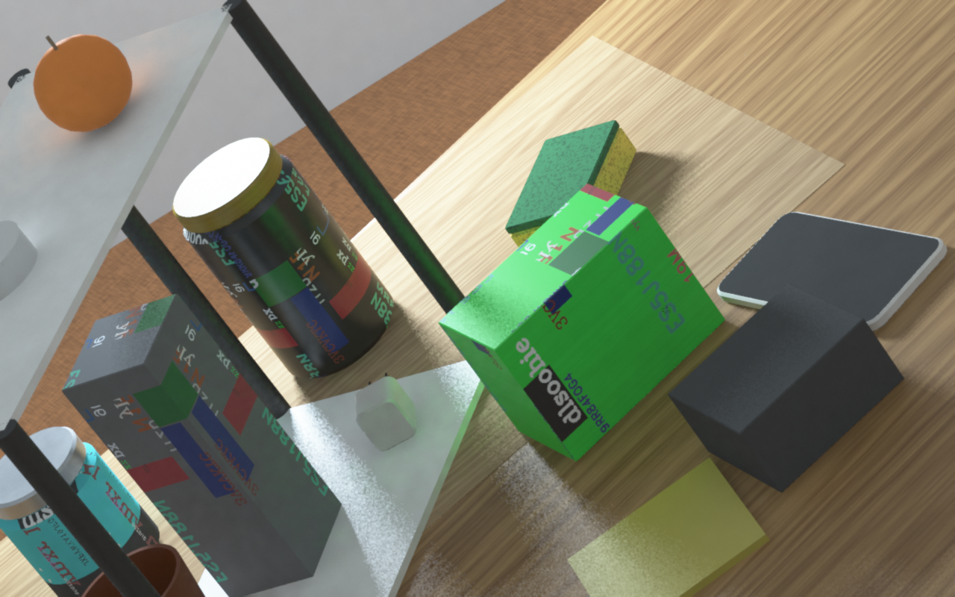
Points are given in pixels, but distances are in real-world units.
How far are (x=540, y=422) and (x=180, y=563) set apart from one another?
0.24 metres

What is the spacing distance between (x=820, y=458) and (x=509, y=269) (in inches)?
10.49

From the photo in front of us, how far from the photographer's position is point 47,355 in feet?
7.74

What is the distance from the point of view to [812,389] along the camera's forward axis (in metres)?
2.42

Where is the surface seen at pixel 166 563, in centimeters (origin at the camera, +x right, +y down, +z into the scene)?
(-19.1, 16.3, 256.5)

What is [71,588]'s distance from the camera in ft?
9.04

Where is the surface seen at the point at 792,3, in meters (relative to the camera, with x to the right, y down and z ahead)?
(0.216, -0.202, 2.866)

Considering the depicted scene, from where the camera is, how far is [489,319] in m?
2.56

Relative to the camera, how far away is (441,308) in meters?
2.82

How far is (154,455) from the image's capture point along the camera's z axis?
259.7 centimetres

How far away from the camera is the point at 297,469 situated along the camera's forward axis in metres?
2.65

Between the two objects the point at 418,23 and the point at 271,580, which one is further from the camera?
the point at 418,23

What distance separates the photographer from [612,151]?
2.80 meters

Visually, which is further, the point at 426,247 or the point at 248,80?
the point at 248,80

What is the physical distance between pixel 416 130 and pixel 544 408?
8.390ft

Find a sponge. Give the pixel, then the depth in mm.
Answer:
[568,172], 2795 mm

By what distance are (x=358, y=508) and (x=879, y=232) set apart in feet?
1.25

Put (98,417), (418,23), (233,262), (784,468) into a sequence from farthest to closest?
(418,23) → (233,262) → (98,417) → (784,468)
